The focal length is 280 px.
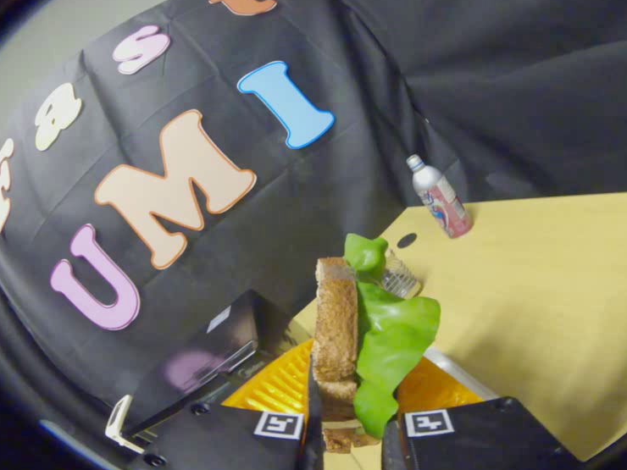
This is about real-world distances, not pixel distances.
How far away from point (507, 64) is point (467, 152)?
40.1cm

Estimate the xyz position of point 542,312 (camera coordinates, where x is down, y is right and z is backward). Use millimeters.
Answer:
(108, 259, -227)

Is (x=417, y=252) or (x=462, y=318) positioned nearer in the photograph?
(x=462, y=318)

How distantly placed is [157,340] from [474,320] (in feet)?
2.459

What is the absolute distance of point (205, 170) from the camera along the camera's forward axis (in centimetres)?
64.3

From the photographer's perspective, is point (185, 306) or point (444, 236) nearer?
point (444, 236)

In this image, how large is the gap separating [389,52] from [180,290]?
3.331 ft

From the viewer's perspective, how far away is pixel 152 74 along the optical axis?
1.899ft

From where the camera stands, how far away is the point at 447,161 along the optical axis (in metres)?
0.856

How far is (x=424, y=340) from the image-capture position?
91 millimetres

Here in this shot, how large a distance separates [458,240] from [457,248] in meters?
0.028

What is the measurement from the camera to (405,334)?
0.094m

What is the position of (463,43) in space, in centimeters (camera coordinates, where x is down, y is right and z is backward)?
(-59.7, 37.6, -48.8)

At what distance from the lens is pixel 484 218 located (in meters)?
0.468

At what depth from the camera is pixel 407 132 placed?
31.80 inches

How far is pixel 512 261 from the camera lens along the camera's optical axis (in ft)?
1.089

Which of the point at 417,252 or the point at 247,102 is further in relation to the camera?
the point at 247,102
